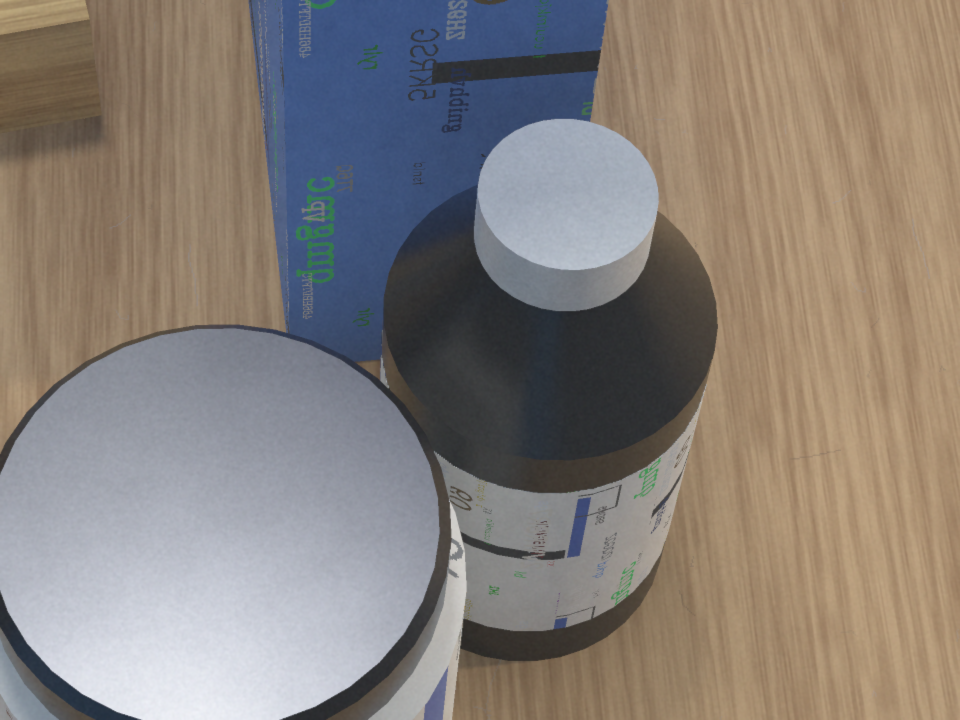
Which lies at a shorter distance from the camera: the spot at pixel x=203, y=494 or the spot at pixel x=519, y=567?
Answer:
spot at pixel x=203, y=494
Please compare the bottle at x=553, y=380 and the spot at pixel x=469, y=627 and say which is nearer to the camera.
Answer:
bottle at x=553, y=380
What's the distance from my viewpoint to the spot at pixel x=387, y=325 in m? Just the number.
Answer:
0.457
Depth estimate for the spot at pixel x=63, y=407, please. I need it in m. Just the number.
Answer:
0.413
